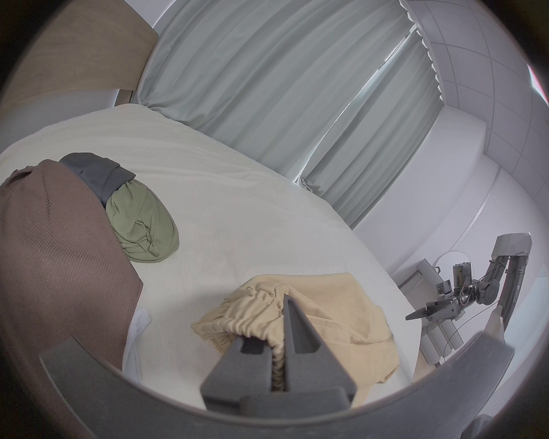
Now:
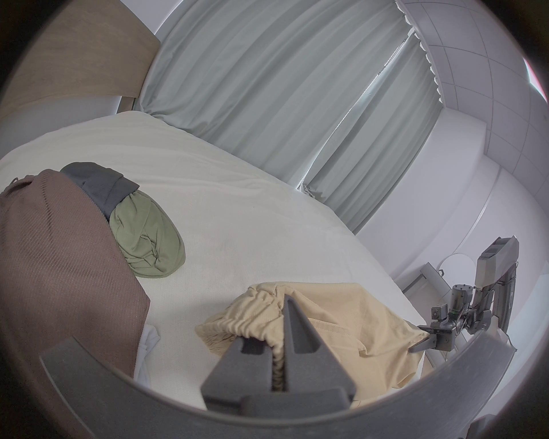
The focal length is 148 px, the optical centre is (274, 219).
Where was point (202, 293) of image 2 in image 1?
[194, 279]
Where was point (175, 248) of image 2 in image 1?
[169, 234]
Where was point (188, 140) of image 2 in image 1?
[185, 132]
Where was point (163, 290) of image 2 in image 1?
[156, 274]
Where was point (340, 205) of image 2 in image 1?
[338, 199]
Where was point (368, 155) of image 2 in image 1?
[367, 150]
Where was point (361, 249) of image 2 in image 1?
[357, 243]
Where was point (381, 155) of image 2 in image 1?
[379, 150]
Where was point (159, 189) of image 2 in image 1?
[155, 179]
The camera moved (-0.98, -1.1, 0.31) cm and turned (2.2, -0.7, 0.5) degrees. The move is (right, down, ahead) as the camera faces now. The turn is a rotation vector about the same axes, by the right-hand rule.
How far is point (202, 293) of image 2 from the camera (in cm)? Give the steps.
Match in image 1: (194, 279)
Lens distortion: too large to triangulate
Estimated depth: about 18.0 cm
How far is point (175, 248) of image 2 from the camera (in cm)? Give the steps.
Match in image 1: (169, 234)
Lens distortion: too large to triangulate
Estimated depth: about 18.1 cm
